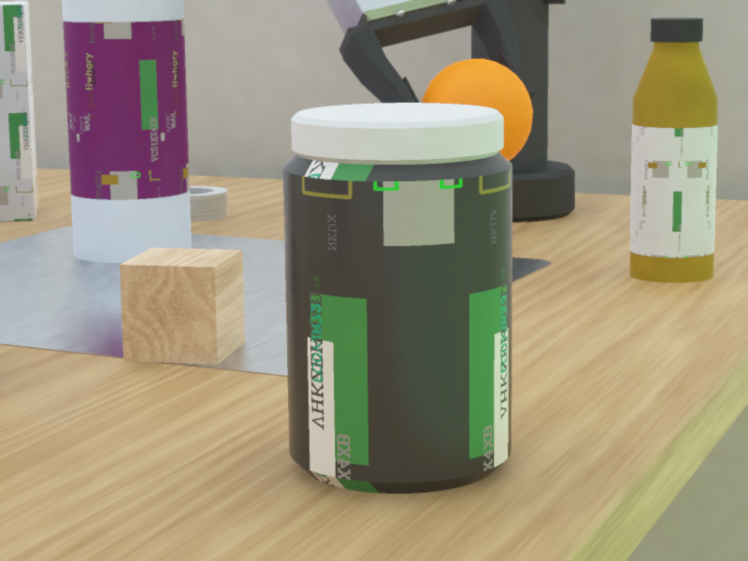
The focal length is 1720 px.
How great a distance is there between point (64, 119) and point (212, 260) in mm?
799

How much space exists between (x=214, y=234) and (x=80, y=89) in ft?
0.545

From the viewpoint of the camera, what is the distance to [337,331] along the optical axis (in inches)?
24.01

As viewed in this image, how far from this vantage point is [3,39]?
4.036 feet

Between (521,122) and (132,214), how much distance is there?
26.7 centimetres

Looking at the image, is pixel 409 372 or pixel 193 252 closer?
pixel 409 372

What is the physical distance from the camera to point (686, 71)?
3.226 ft

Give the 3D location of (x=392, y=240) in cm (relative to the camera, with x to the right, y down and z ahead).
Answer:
(0.6, -1.4, 59.7)

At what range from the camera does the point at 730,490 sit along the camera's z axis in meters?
1.398

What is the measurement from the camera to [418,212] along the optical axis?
0.596 metres

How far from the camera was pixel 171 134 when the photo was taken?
1081mm

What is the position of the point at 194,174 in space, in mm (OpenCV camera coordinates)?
(-161, -95, 1539)

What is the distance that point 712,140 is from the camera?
0.993 meters

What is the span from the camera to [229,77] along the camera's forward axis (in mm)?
1507

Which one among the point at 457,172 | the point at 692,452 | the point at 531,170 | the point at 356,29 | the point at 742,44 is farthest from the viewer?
the point at 742,44

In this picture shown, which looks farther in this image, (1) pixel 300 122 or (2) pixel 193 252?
(2) pixel 193 252

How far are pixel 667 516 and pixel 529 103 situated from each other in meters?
0.568
